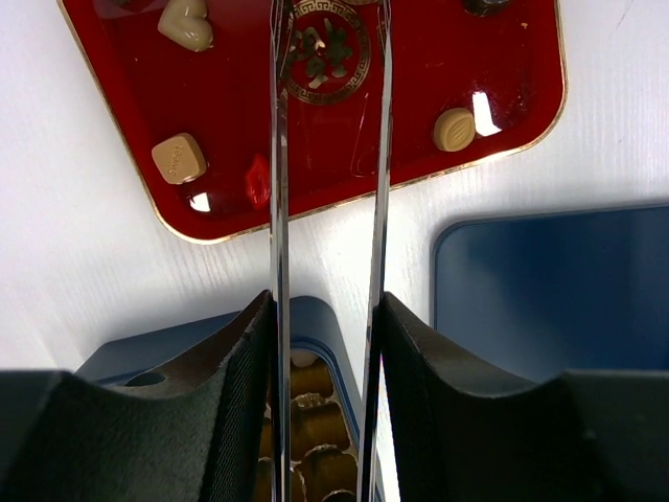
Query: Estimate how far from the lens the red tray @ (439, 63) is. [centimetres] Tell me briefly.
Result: About 22.9 cm from the camera.
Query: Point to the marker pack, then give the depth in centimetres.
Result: I can't tell, because I don't see any marker pack.
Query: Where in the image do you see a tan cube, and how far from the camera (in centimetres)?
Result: (179, 157), 23.5 cm
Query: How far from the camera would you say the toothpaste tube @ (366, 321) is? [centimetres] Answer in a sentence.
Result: I can't spot any toothpaste tube.
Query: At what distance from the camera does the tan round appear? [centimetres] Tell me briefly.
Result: Somewhere near 22.7 cm.
